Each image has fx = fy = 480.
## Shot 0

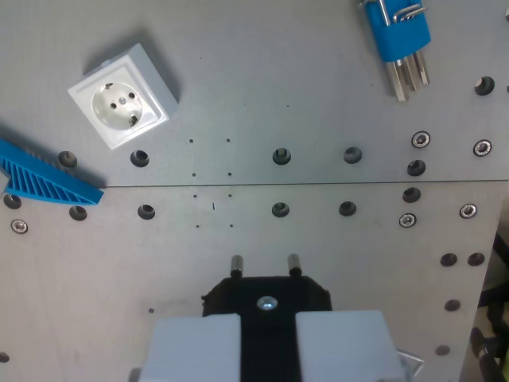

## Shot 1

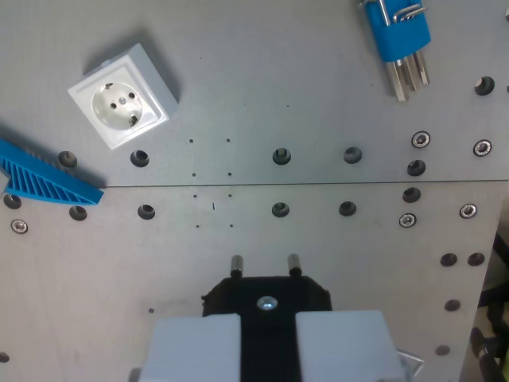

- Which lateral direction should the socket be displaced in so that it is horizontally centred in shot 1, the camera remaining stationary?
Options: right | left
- right
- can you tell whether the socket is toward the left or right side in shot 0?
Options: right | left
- left
